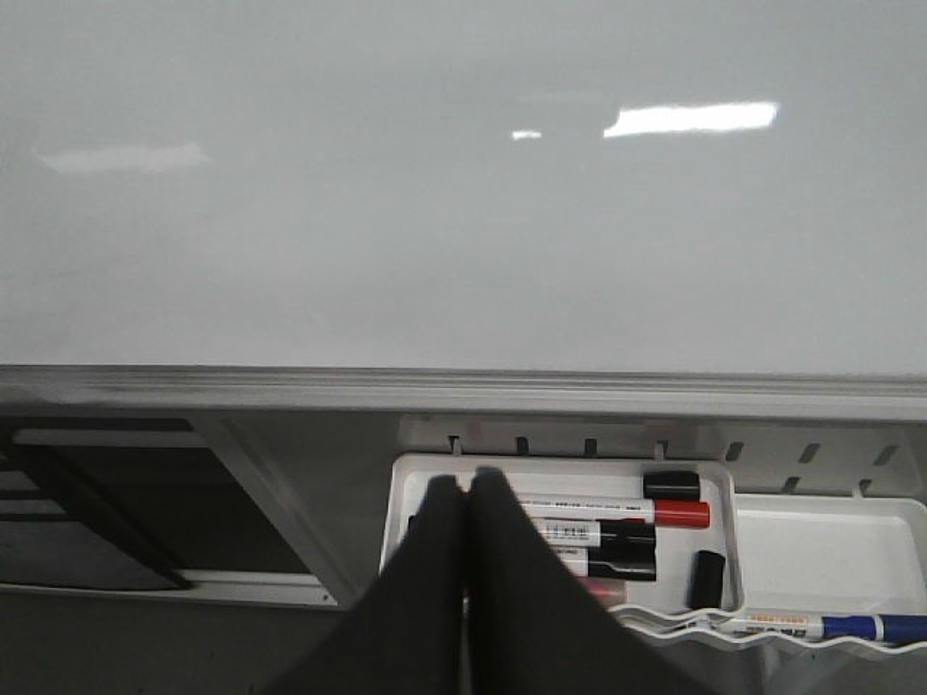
If this photo were printed mirror-reversed across a two-page spread, which page would the loose black cap near (706,575) be on, left or right?
Options: left | right
left
If a printed copy of the photo were rotated by 180 degrees twice, where would the blue marker near (855,627) be, left or right?
Options: left | right
right
Were the photo reflected across its horizontal midline, where would the loose black cap near (706,575) end up, right or left?
Options: left | right
right
Turning the image 90 degrees clockwise, in which half would the blue marker near (855,627) land, bottom or top?
Options: top | bottom
bottom
